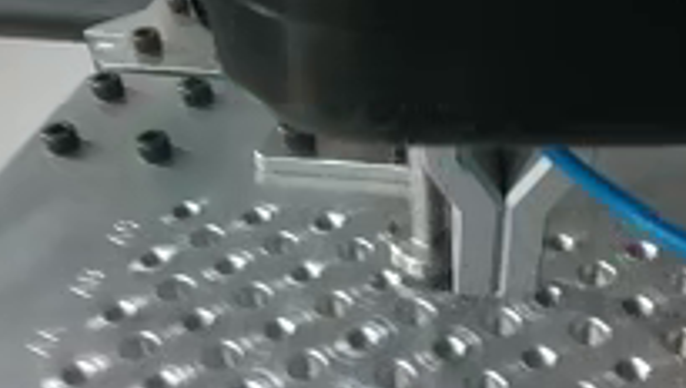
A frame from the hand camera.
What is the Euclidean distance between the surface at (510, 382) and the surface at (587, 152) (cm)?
Approx. 9 centimeters
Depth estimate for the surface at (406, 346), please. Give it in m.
Approx. 0.23 meters
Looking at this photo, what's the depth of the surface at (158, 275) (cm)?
Approx. 26 centimeters
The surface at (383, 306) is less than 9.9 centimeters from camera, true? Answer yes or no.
No
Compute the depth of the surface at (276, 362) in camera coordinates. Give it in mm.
Approx. 232 millimeters
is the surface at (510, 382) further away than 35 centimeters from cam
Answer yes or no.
No
